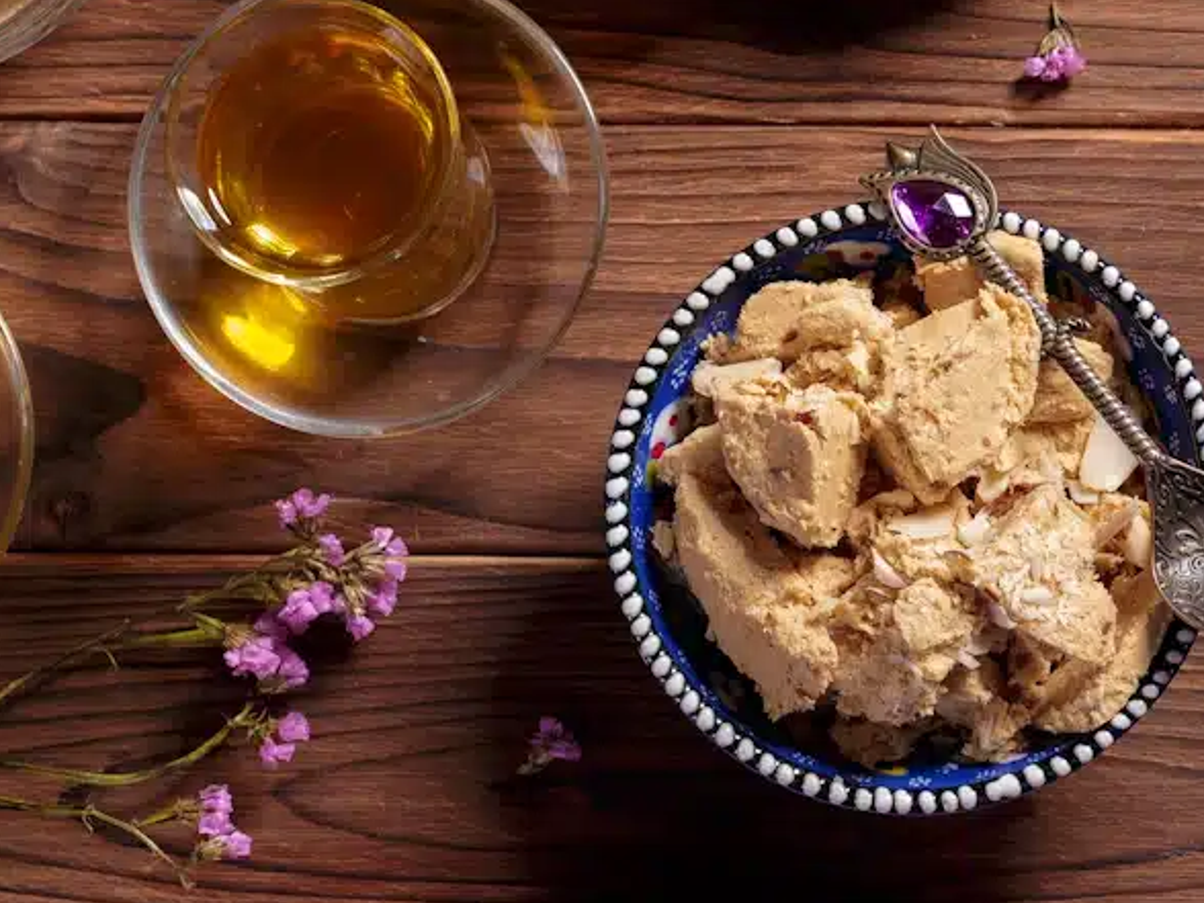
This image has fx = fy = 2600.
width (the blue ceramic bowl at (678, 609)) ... 11.8 cm
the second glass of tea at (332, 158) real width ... 6.0 cm
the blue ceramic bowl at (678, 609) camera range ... 50.9 cm
